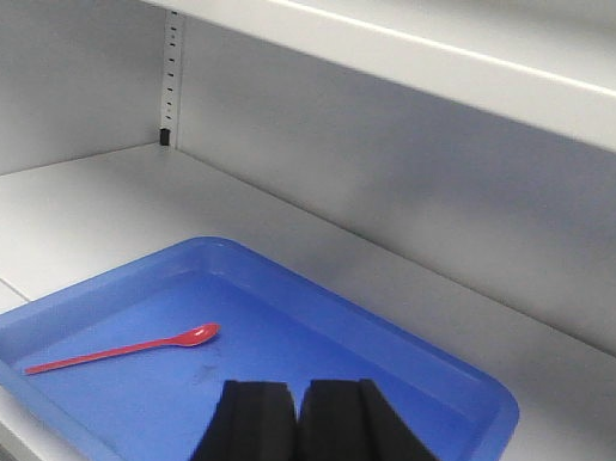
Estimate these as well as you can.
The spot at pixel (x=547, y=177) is 13.7 centimeters above the shelf.
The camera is 31.1 centimeters above the shelf.
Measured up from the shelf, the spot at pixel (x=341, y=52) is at 26.4 centimeters.
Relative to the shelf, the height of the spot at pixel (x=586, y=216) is 11.5 centimeters.
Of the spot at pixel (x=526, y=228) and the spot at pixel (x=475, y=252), the spot at pixel (x=526, y=228) is higher.
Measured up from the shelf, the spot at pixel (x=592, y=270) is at 6.8 centimeters.
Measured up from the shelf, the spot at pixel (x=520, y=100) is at 26.7 centimeters.
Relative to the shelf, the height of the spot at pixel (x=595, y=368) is 0.0 centimeters.
